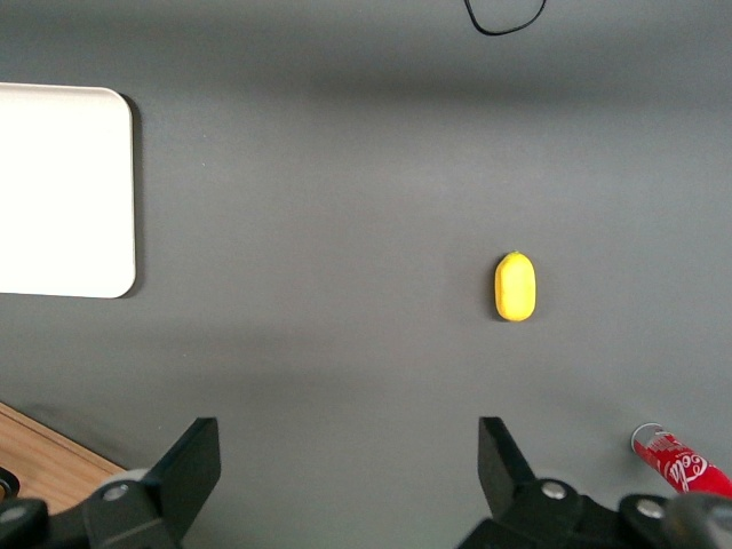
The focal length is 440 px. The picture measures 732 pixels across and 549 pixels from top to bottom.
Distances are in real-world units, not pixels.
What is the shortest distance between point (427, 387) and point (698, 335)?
37.4 centimetres

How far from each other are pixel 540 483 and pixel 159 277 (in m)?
0.58

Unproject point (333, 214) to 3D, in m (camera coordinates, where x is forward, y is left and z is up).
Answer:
(0.572, 0.049, 0.079)

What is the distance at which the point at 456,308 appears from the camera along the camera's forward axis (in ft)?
1.93

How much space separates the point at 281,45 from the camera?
1.791 feet

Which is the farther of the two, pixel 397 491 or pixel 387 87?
pixel 397 491

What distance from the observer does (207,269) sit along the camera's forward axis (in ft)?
1.91

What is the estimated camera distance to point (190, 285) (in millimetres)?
583

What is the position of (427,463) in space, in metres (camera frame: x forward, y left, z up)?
(0.615, -0.078, -0.264)

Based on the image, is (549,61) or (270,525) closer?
(549,61)

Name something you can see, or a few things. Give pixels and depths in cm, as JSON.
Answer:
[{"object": "coke bottle", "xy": [677, 462], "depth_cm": 53.2}]

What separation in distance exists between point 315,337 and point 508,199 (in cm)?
31.2

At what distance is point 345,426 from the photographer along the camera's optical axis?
1.994 ft

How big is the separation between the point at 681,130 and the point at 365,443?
0.58m

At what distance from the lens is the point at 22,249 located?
1.894 feet

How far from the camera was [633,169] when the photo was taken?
1.851ft

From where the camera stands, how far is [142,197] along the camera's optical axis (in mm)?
570
